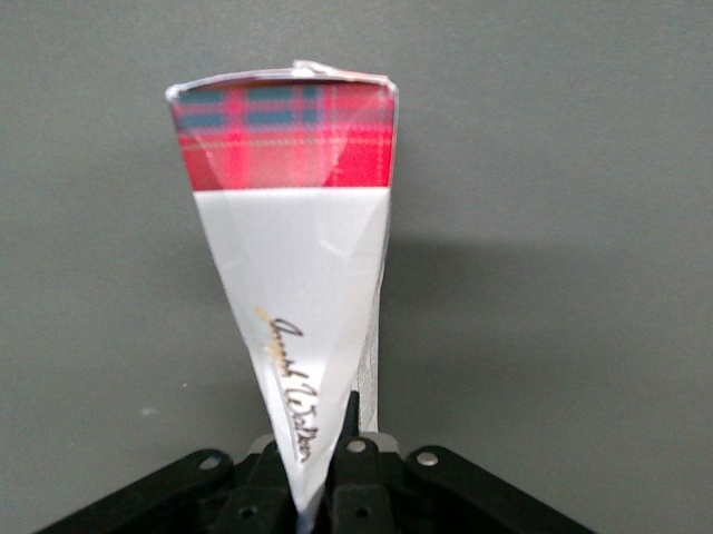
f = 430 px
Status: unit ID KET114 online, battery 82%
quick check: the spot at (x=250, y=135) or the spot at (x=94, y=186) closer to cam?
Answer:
the spot at (x=250, y=135)
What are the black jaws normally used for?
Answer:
They are used for grasping and holding objects.
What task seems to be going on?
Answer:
Gripping a package
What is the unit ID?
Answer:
KET114
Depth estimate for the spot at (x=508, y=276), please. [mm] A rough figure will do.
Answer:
196 mm
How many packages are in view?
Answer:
Just one
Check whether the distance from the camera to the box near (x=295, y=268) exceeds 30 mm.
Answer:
yes
